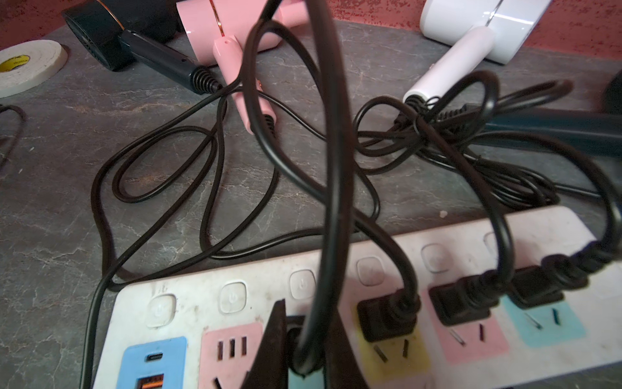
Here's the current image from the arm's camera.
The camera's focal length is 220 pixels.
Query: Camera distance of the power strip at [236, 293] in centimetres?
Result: 13.0
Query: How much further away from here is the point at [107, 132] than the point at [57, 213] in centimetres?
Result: 5.1
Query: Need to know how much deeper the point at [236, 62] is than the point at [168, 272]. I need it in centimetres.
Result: 7.5
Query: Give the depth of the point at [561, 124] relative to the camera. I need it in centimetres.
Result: 17.7
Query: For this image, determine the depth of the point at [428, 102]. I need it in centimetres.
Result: 21.0
